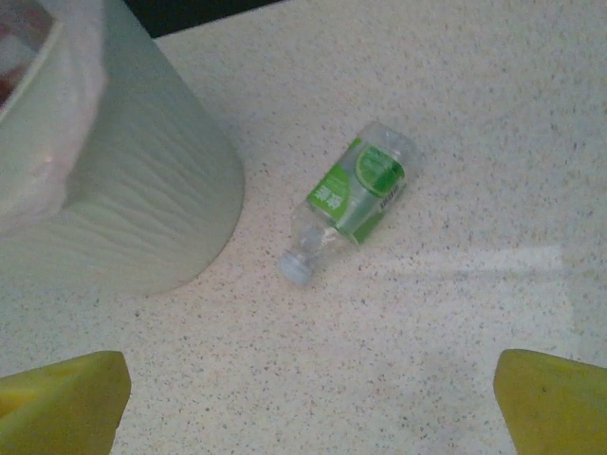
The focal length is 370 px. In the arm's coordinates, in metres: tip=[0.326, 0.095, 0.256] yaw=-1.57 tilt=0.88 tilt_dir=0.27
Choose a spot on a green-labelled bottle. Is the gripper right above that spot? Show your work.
Green-labelled bottle: pixel (353, 199)
Where the gripper would land: (399, 375)
Offset right in the picture ~ -0.020 m
Offset up in the picture ~ 0.138 m
Picture right, in the arm's axes = (cos(yaw), sin(yaw)) = (cos(-1.57), sin(-1.57)) = (0.001, -1.000)
Picture up, in the arm's axes = (-sin(yaw), cos(yaw)) = (1.000, 0.001)
Move = offset right * picture right + offset up * picture up = -0.020 * (0.001, -1.000) + 0.138 * (1.000, 0.001) = (0.138, 0.020) m
Goal = tip + move = (0.326, 0.095) + (0.138, 0.020) = (0.464, 0.115) m
Distance to move = sqrt(0.138**2 + 0.020**2) = 0.139 m
Lined up (within 0.02 m)? 0.139 >= 0.02, so no
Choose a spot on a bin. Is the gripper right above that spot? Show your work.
Bin: pixel (124, 190)
Where the gripper would land: (399, 375)
Offset right in the picture ~ -0.158 m
Offset up in the picture ~ 0.118 m
Picture right, in the arm's axes = (cos(yaw), sin(yaw)) = (cos(-1.57), sin(-1.57)) = (0.001, -1.000)
Picture up, in the arm's axes = (-sin(yaw), cos(yaw)) = (1.000, 0.001)
Move = offset right * picture right + offset up * picture up = -0.158 * (0.001, -1.000) + 0.118 * (1.000, 0.001) = (0.118, 0.158) m
Goal = tip + move = (0.326, 0.095) + (0.118, 0.158) = (0.444, 0.253) m
Distance to move = sqrt(0.118**2 + 0.158**2) = 0.197 m
Lined up (within 0.02 m)? 0.197 >= 0.02, so no
